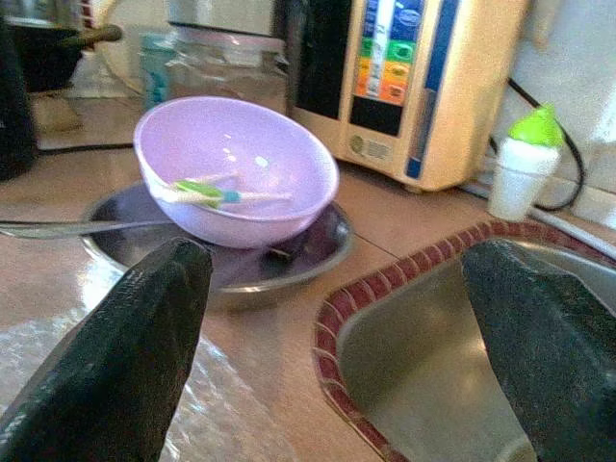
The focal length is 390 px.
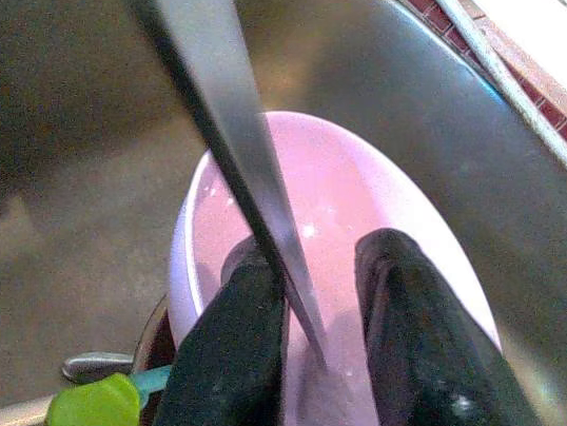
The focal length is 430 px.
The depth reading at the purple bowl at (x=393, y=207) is 20.8 centimetres.
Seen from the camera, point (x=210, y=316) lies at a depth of 6.6 centimetres.
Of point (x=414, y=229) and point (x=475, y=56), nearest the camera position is point (x=414, y=229).
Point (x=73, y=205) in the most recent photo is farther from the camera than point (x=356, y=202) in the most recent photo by 3.3 centimetres.
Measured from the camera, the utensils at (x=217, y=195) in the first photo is 22.6 centimetres away.
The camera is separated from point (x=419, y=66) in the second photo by 29.0 centimetres.
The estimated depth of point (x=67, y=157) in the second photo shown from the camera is 23.6 centimetres.
